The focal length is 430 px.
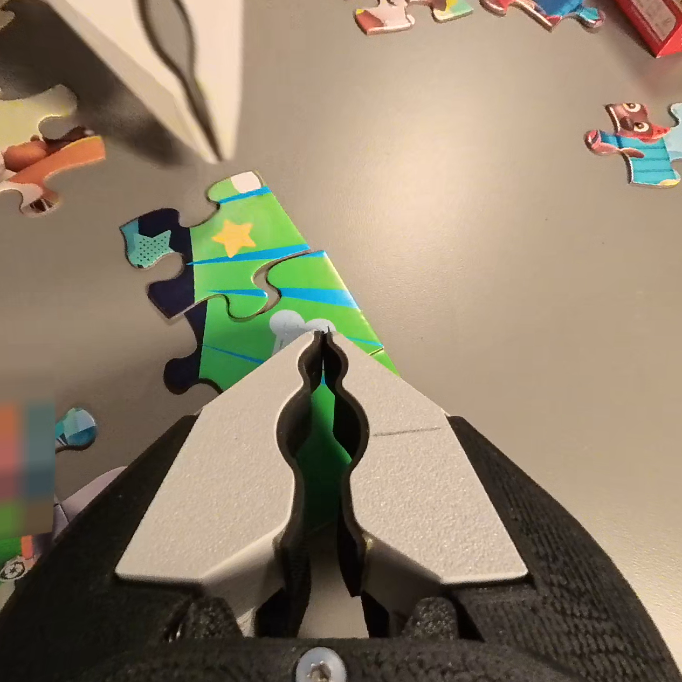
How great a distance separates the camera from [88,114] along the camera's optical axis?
0.18 metres

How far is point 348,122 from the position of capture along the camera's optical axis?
19.8 cm

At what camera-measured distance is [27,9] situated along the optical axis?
203 mm

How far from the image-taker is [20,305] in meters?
0.15

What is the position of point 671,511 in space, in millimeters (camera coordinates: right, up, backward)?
(112, -59, -148)

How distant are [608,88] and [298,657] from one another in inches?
10.60

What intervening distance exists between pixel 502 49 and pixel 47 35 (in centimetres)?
21.0

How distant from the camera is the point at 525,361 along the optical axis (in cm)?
16.4

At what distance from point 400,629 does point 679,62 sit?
0.963 feet

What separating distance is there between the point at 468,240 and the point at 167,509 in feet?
0.50

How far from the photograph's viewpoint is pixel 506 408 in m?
0.16

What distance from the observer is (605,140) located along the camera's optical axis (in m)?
0.21

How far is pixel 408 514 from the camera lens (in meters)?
0.07

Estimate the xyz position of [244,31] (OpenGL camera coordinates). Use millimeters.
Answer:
(-45, 141, -212)

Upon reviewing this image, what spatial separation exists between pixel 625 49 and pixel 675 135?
0.182 feet

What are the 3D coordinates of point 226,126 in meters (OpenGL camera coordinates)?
(-0.039, 0.070, -0.150)

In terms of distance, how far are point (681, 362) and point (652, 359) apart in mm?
12

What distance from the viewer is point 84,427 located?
0.14m
